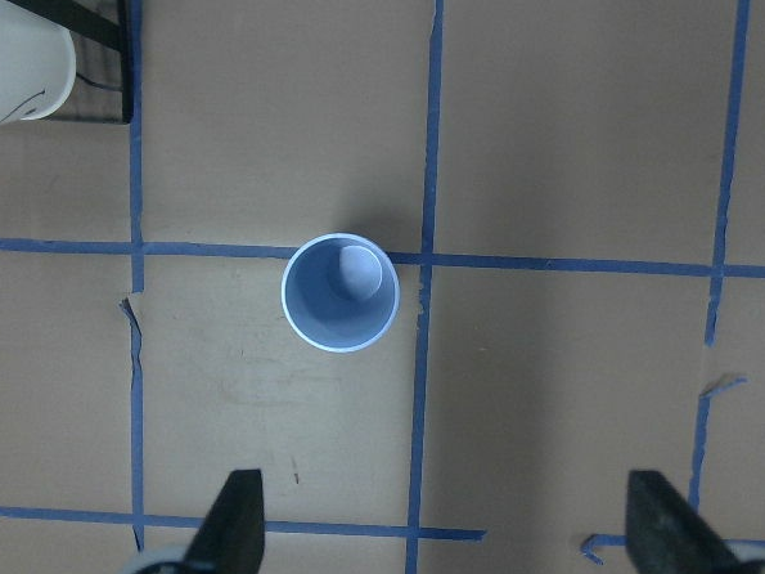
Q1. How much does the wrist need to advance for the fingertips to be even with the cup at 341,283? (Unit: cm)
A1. 34.0 centimeters

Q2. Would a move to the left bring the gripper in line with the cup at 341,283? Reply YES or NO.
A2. YES

